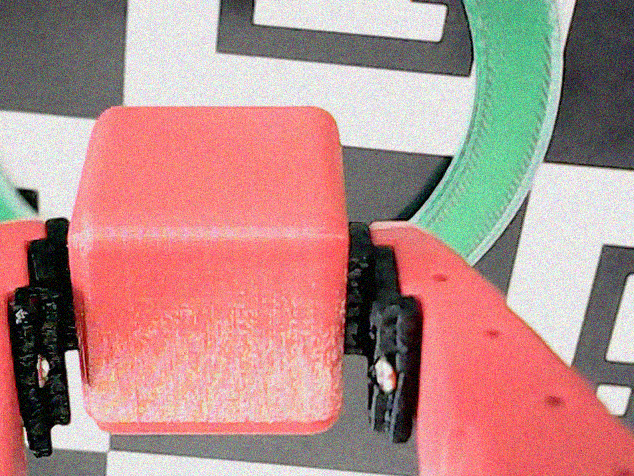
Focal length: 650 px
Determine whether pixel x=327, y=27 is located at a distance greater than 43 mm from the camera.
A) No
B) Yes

B)

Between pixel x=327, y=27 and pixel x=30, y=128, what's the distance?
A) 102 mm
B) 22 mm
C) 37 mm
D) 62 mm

C)

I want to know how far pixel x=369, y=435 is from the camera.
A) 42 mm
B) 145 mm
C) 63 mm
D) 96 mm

D)

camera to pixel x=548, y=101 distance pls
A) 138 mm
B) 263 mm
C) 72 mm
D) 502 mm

C)

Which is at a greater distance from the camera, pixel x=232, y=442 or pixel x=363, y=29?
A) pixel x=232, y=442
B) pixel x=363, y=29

A)

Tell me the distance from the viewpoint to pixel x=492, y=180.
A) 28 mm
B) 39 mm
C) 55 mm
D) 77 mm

D)

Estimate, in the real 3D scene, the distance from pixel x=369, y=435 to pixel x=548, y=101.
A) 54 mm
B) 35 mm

A)

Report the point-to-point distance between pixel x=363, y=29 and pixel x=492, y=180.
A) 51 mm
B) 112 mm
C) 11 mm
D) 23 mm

D)

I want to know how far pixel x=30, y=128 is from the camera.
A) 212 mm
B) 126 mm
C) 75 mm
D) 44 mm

C)

